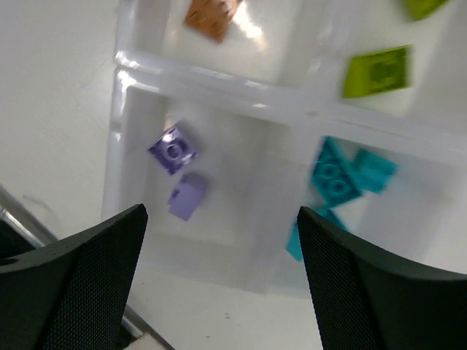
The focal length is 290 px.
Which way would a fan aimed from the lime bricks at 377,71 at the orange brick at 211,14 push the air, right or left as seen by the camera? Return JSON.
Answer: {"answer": "left"}
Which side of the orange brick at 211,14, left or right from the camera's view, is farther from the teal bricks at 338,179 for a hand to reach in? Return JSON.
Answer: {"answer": "left"}
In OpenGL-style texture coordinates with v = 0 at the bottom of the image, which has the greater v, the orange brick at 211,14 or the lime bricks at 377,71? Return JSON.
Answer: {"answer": "the orange brick"}
